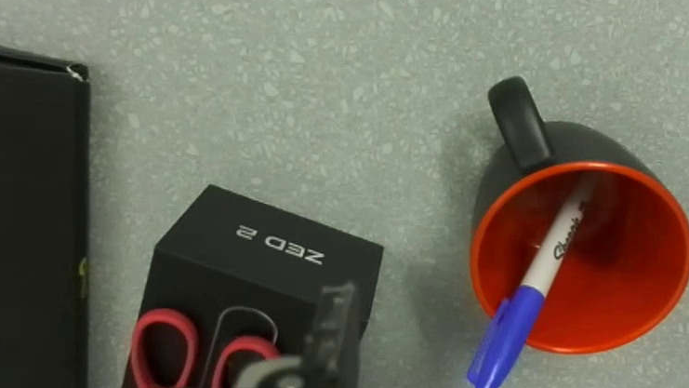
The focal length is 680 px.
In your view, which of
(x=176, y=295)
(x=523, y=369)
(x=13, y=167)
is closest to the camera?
(x=176, y=295)

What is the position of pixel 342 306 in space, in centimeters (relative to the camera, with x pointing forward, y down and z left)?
(14.5, 2.4, 0.0)

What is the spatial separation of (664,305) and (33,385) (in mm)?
355

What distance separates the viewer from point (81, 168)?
1.230 ft

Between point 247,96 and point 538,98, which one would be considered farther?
point 247,96

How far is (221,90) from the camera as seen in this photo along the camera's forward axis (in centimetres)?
35.7

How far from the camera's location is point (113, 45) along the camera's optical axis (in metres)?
0.36

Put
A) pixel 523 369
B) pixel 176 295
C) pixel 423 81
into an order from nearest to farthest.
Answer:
pixel 176 295 < pixel 423 81 < pixel 523 369

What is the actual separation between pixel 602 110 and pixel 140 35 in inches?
9.11

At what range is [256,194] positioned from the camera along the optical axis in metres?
0.38

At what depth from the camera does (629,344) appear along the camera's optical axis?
1.232ft

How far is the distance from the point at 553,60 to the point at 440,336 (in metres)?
0.17

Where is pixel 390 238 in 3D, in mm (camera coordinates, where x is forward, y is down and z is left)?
(375, 25, -26)

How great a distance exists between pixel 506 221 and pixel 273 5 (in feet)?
0.50

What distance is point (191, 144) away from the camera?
1.217 feet

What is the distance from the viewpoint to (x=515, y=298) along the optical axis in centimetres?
27.6

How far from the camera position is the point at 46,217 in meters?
0.38

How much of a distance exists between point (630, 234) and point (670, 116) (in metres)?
0.07

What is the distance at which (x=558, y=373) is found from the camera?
0.39 meters

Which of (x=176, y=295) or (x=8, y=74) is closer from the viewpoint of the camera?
(x=176, y=295)

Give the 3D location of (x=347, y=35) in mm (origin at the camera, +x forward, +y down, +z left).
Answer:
(336, -76, -2)

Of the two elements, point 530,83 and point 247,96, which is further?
point 247,96

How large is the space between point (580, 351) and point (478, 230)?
0.07 m
